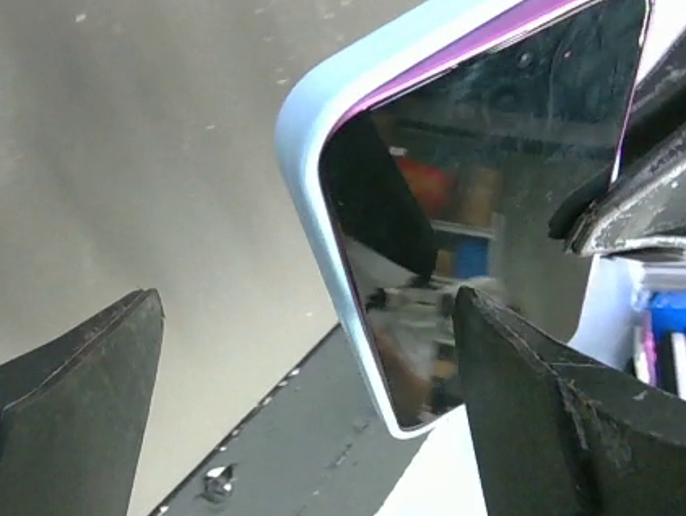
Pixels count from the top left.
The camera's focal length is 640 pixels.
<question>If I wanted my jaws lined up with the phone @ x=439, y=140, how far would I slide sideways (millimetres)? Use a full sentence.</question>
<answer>The left/right gap between the gripper fingers and the phone @ x=439, y=140 measures 25 mm to the right.</answer>
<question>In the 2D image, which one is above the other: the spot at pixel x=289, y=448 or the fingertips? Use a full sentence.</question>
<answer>The fingertips appear above the spot at pixel x=289, y=448 in the 2D image.</answer>
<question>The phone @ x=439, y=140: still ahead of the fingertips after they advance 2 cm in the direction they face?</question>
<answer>nope</answer>
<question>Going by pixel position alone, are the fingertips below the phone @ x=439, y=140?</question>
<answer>Yep.</answer>
